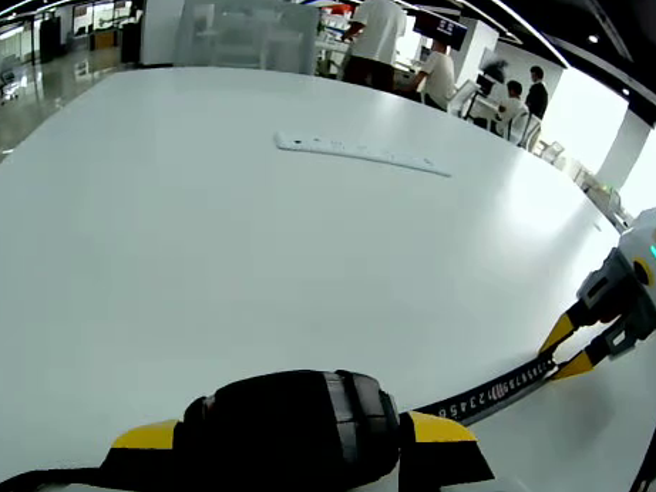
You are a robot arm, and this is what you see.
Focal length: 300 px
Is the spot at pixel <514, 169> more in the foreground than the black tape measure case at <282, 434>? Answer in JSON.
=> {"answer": false}
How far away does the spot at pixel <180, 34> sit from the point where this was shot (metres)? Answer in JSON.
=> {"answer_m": 0.743}
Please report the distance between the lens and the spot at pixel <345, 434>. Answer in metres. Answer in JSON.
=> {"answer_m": 0.071}
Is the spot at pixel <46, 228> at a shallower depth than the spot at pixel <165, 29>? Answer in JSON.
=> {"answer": true}
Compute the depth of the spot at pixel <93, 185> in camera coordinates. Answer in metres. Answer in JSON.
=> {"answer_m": 0.236}
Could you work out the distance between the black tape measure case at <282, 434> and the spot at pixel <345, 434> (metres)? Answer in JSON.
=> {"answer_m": 0.018}
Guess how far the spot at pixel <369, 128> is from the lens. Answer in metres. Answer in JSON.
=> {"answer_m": 0.527}
